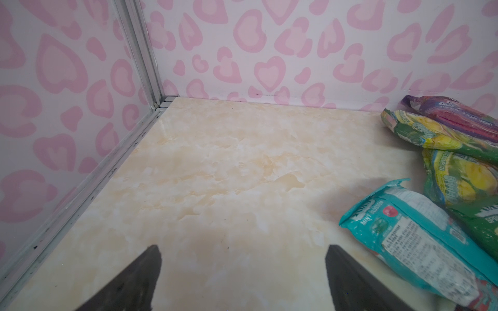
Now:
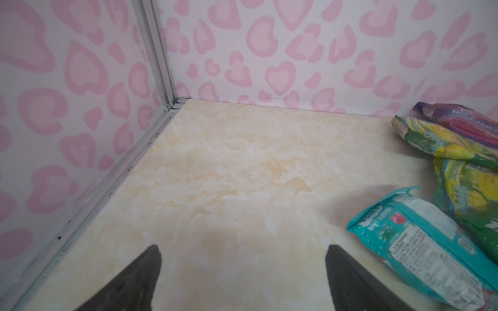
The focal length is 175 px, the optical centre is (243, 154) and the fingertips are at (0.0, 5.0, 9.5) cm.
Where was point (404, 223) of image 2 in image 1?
[397, 215]
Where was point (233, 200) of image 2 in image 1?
[222, 199]
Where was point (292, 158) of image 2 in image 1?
[283, 155]
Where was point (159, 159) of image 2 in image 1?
[145, 159]
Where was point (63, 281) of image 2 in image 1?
[38, 295]
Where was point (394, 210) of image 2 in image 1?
[386, 203]
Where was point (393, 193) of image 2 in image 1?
[385, 185]
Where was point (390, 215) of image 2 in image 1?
[382, 208]
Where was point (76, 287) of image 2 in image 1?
[52, 300]
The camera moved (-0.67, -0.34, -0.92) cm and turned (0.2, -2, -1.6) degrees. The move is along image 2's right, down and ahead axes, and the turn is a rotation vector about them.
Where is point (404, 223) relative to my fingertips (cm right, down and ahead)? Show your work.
Same point in image 1: (397, 215)
Lens distortion: small
With the camera's turn undone = (397, 215) rotated by (-0.2, 2, 1.6) degrees = (407, 222)
Disparity in x = 407 - 404 = 3 px, too small to triangulate
Depth ≈ 18.4 cm
Right of the camera ≈ 17.1 cm
Down from the camera ≈ 6.8 cm
Offset = (right, down, depth) - fingertips = (17.1, 6.8, 18.4) - (0.0, 5.0, 9.5) = (17.1, 1.8, 8.9) cm
Between the fingers? no
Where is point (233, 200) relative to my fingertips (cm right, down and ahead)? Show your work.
Same point in image 1: (222, 199)
Lens distortion: small
With the camera's turn undone = (222, 199) rotated by (-0.2, 2, 1.6) degrees = (227, 199)
Disparity in x = 227 - 233 = -6 px, too small to triangulate
Depth ≈ 24.7 cm
Right of the camera ≈ -1.5 cm
Down from the camera ≈ 6.0 cm
Offset = (right, down, depth) - fingertips = (-1.5, 6.0, 24.7) - (0.0, 5.0, 9.5) = (-1.5, 1.0, 15.2) cm
Between the fingers? no
